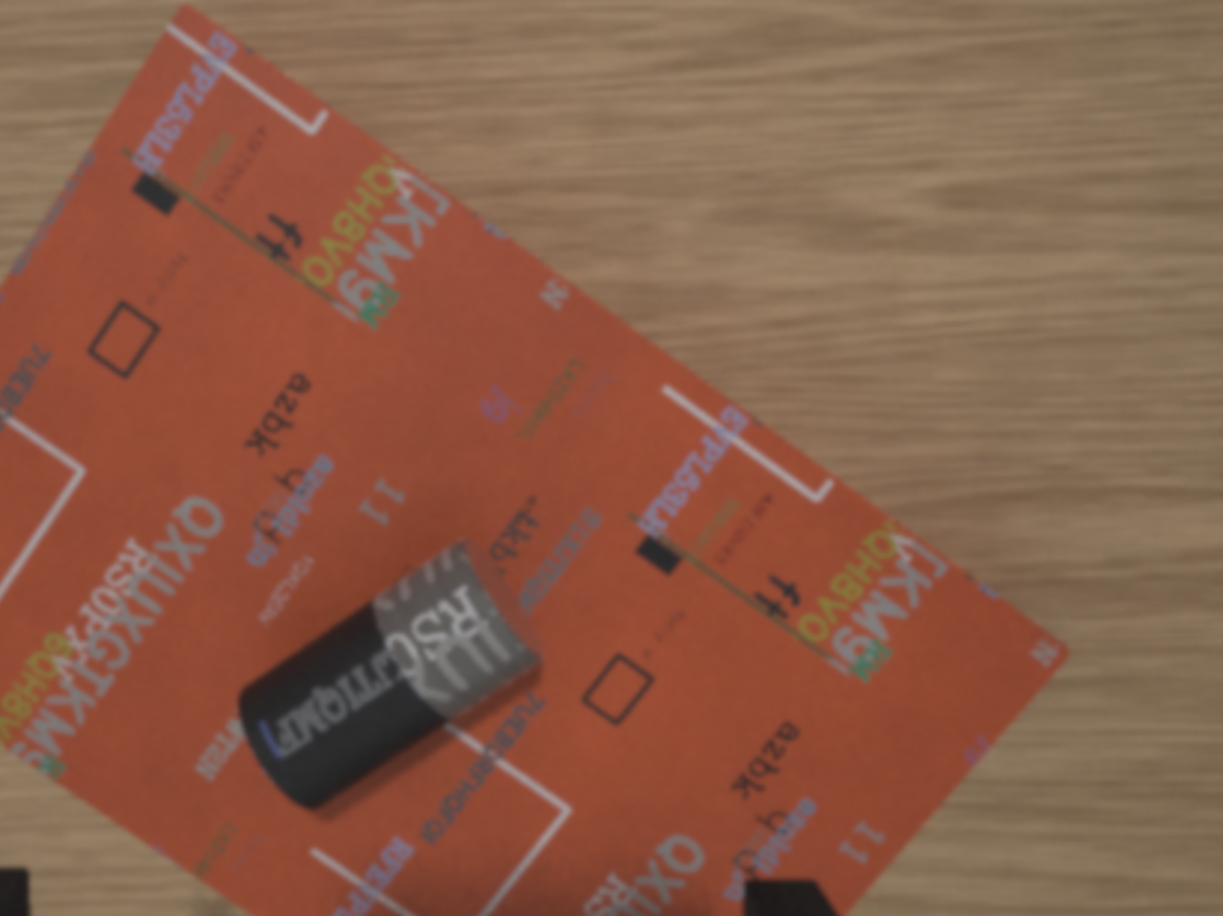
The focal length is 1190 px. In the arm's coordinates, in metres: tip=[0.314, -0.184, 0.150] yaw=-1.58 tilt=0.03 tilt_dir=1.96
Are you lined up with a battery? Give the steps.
Battery: at (388, 676)
Going straight down, the gripper lands at: (421, 713)
Gap right in the image ≈ -0.005 m
Gap up in the image ≈ 0.007 m
Image right, in the arm's axes = (cos(yaw), sin(yaw)) = (cos(-1.58), sin(-1.58)) = (-0.009, -1.000)
Image up, in the arm's axes = (-sin(yaw), cos(yaw)) = (1.000, -0.009)
Move = gap right × image right + gap up × image up = -0.005 × (-0.009, -1.000) + 0.007 × (1.000, -0.009) = (0.007, 0.005) m
Goal = tip + move = (0.314, -0.184) + (0.007, 0.005) = (0.321, -0.179) m
Distance to move = √(0.007² + 0.005²) = 0.009 m
Lined up (within 0.02 m)? 0.009 < 0.02, so yes
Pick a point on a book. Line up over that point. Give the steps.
Book: at (325, 441)
Going straight down, the gripper lands at: (421, 713)
Gap right in the image ≈ -0.019 m
Gap up in the image ≈ 0.043 m
Image right, in the arm's axes = (cos(yaw), sin(yaw)) = (cos(-1.58), sin(-1.58)) = (-0.009, -1.000)
Image up, in the arm's axes = (-sin(yaw), cos(yaw)) = (1.000, -0.009)
Move = gap right × image right + gap up × image up = -0.019 × (-0.009, -1.000) + 0.043 × (1.000, -0.009) = (0.043, 0.019) m
Goal = tip + move = (0.314, -0.184) + (0.043, 0.019) = (0.357, -0.165) m
Distance to move = √(0.043² + 0.019²) = 0.047 m
Lined up already (within 0.02 m)? 0.047 ≥ 0.02, so no
